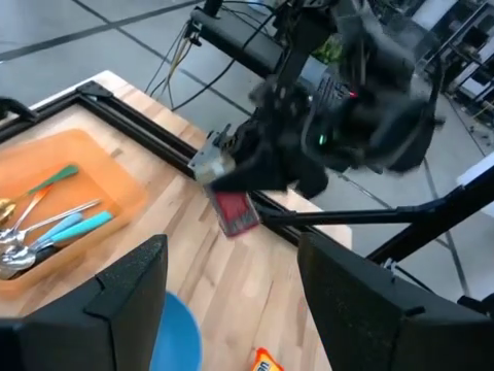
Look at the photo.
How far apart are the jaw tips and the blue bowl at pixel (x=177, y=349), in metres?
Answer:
0.381 m
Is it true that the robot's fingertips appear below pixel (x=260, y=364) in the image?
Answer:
no
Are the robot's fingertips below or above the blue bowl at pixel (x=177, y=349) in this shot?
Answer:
above
